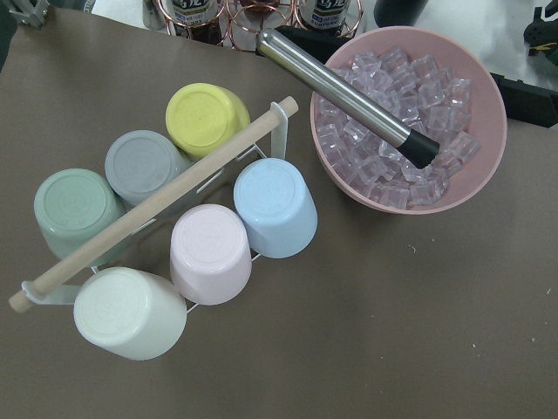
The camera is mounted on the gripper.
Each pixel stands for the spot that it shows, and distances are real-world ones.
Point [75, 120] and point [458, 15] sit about 59.6 cm from each other.
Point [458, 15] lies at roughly 65.4 cm from the camera.
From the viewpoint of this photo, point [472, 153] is 43.9 cm away.
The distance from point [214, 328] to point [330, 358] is 13.2 cm.
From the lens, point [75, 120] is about 47.8 cm away.
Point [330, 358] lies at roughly 44.3 cm from the camera.
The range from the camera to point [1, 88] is 48.1 cm.
